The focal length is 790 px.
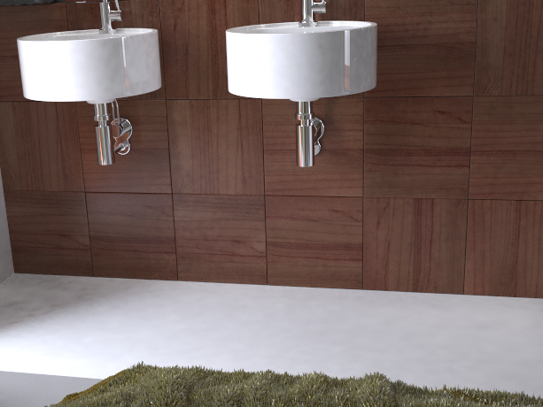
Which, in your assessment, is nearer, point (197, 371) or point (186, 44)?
point (197, 371)

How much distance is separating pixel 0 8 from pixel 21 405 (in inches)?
71.1

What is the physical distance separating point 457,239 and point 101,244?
120 centimetres

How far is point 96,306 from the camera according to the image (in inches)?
99.3

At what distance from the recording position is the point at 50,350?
2228 mm

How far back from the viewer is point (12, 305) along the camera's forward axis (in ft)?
8.34

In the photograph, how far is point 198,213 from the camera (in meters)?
2.63

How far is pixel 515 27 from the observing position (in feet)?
7.55

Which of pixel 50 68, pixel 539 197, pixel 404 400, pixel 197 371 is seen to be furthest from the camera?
pixel 539 197

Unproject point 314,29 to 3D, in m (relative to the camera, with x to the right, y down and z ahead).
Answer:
(0.12, -0.51, 2.31)

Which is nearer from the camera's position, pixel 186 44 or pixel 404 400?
pixel 404 400

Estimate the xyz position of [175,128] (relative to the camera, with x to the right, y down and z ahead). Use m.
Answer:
(-0.31, -0.24, 2.56)

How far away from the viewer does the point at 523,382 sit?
2.03m

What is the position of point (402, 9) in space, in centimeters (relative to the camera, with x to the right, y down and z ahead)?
(38, -57, 234)

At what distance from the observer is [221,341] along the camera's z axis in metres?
2.27

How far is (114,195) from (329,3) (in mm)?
954

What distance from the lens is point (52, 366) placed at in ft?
7.01

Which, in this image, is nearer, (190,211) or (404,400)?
(404,400)

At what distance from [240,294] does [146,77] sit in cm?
80

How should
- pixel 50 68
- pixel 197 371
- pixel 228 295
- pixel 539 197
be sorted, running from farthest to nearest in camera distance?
pixel 228 295, pixel 539 197, pixel 50 68, pixel 197 371

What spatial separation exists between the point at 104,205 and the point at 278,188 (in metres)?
0.62

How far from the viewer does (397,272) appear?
101 inches

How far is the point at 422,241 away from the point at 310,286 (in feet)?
1.30
